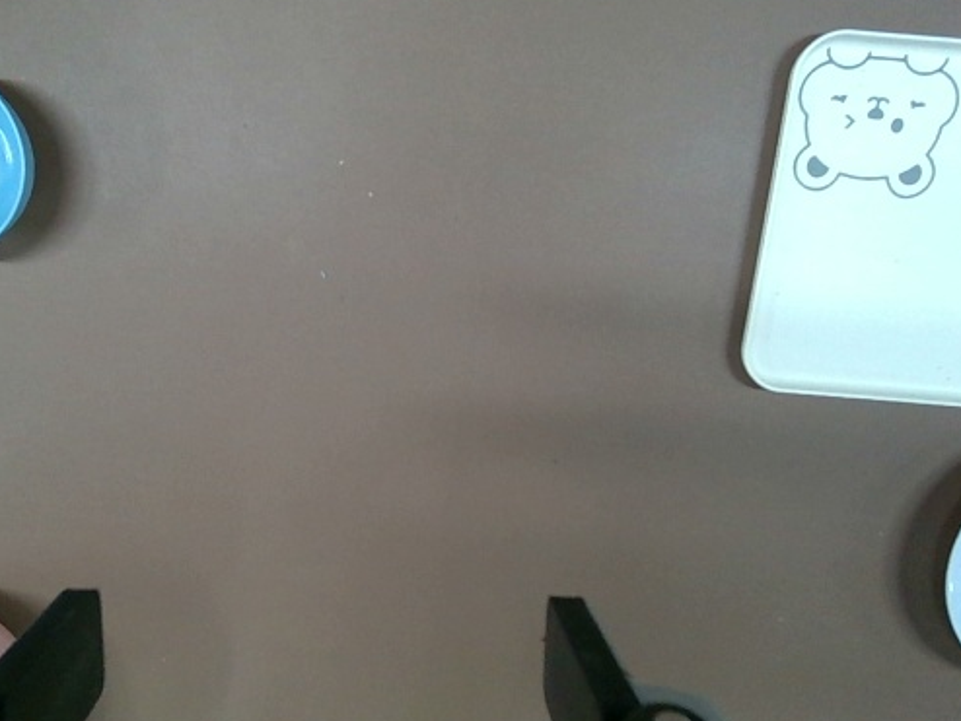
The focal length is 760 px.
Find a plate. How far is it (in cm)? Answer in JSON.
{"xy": [870, 284], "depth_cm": 57.5}
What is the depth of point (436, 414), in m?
0.601
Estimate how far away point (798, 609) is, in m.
0.629
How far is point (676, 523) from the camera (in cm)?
61.6
